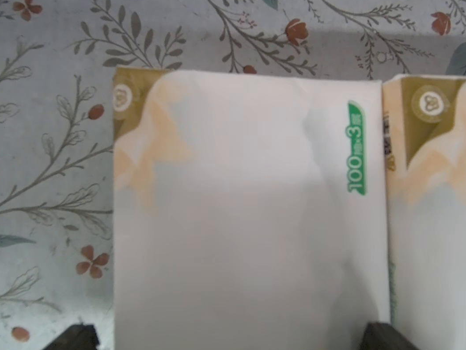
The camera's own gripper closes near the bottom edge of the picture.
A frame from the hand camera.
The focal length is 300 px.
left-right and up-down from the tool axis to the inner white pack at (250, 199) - 0.004 metres to the right, 0.042 metres up.
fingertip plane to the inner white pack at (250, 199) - 0.012 metres.
